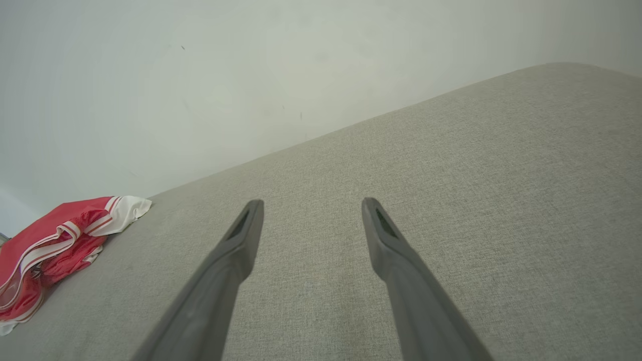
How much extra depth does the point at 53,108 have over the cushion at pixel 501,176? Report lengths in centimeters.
42.4
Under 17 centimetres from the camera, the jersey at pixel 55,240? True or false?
false
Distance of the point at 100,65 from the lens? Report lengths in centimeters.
58.6
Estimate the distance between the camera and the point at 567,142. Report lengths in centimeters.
23.5
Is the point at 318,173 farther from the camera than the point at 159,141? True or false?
false
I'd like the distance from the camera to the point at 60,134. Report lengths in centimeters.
70.1
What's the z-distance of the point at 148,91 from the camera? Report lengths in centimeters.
61.8
